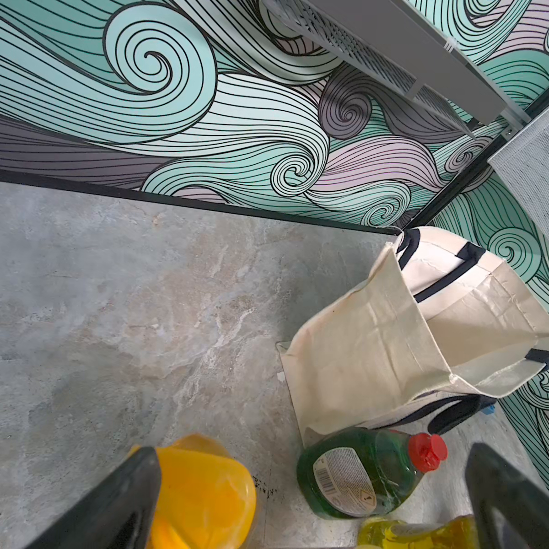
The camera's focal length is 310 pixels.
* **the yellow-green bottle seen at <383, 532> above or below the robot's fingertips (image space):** below
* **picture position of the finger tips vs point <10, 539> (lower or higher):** higher
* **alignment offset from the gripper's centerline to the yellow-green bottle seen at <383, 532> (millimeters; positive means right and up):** 87, -335
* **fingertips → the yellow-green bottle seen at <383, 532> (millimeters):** 373
